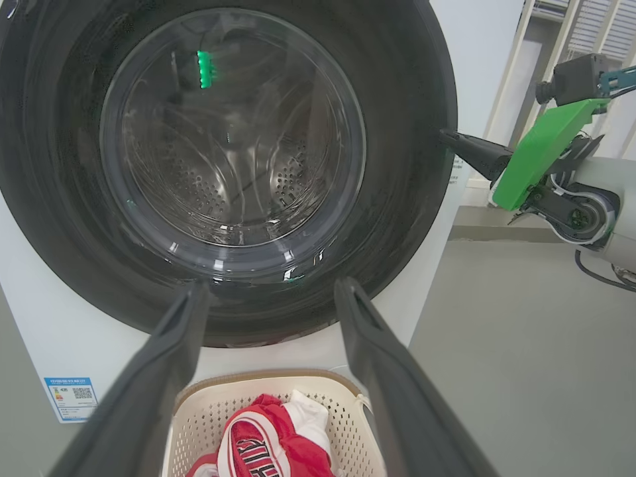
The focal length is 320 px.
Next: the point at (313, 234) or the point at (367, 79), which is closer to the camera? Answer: The point at (367, 79).
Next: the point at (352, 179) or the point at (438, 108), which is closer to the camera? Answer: The point at (438, 108).
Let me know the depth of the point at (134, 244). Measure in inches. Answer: ~15.4 inches.
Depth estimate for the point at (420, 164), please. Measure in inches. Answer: ~15.8 inches.
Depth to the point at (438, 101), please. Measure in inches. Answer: ~14.4 inches.
